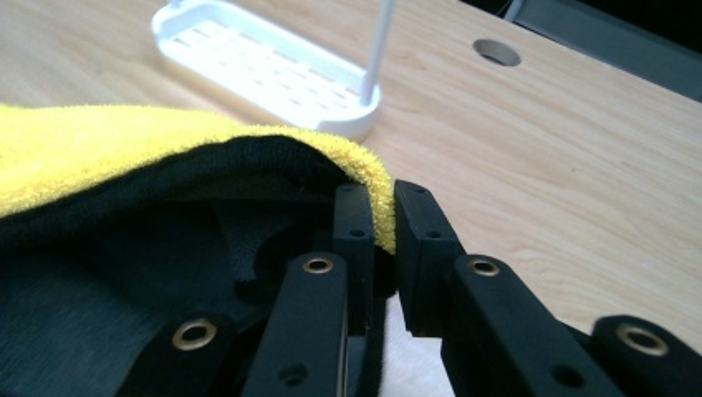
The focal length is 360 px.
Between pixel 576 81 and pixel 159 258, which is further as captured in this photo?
pixel 576 81

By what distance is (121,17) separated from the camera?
275mm

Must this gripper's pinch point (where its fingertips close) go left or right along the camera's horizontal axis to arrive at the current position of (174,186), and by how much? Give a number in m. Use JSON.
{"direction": "left", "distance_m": 0.063}

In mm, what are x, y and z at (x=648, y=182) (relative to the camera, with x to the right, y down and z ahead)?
(224, -12, 268)

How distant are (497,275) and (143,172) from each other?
0.328ft

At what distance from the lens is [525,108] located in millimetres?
300

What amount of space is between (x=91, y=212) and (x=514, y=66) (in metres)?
0.356

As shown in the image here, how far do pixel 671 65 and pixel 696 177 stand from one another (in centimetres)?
135.7

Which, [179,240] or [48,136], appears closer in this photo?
[48,136]

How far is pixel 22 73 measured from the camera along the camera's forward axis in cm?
22.0

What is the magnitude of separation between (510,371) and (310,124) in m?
0.187

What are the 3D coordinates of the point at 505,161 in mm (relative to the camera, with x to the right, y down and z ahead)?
(109, -26, 252)

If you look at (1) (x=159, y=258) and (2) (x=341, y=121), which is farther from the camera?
(2) (x=341, y=121)

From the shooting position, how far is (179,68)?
0.240 meters

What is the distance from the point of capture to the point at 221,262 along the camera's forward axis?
0.144 meters

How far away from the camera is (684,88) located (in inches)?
49.77

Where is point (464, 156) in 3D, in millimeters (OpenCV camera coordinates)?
(78, -29, 247)

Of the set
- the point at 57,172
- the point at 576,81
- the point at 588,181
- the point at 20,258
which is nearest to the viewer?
the point at 57,172

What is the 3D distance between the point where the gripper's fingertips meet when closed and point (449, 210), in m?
0.112

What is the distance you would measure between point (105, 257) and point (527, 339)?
0.155m

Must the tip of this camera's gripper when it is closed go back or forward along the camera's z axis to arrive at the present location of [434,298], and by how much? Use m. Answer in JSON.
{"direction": "back", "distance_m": 0.033}

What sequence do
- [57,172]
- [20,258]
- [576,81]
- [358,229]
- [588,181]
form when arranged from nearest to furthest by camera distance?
[358,229]
[57,172]
[20,258]
[588,181]
[576,81]

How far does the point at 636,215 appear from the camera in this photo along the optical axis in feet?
0.793

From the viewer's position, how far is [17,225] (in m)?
0.103

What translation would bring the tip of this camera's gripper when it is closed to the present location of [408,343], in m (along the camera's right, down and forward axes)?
(0.017, 0.058, 0.048)

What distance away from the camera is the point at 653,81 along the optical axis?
1300mm

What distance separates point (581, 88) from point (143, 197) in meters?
0.381
